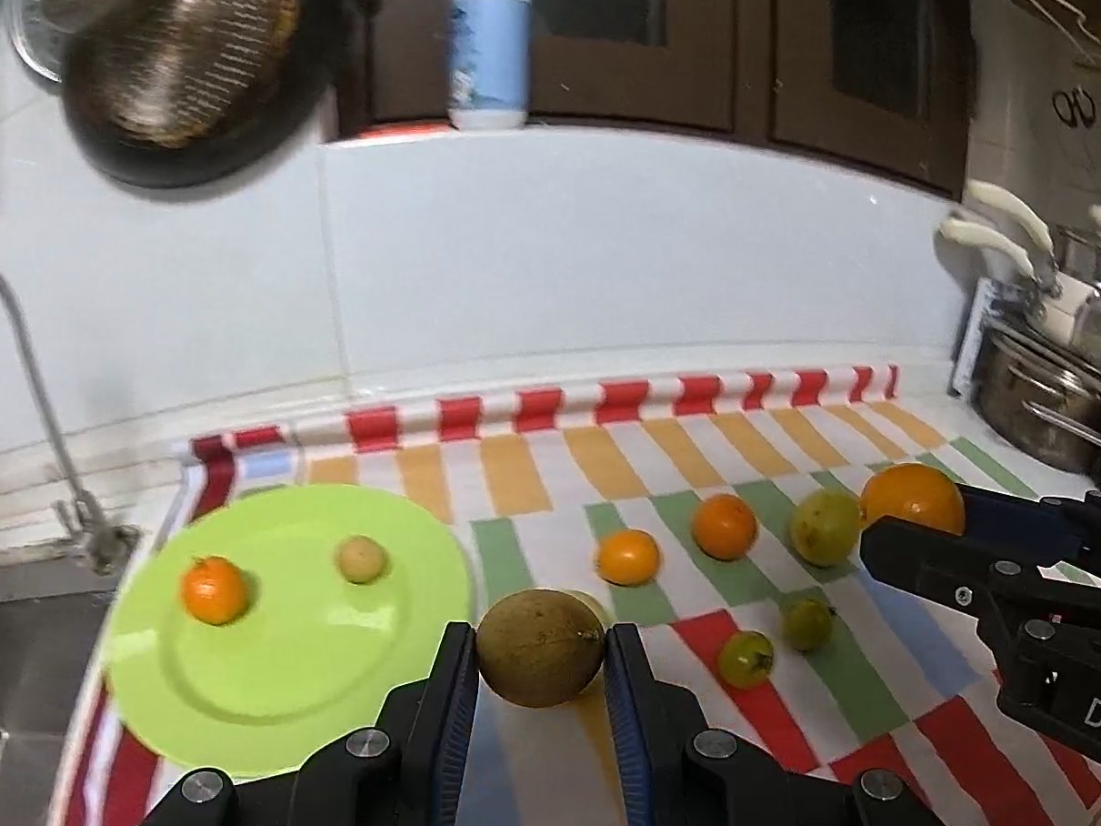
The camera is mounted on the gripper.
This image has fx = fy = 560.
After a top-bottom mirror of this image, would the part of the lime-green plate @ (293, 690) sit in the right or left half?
left
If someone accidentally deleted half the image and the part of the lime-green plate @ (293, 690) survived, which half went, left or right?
right
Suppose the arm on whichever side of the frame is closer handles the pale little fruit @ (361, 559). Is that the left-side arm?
yes
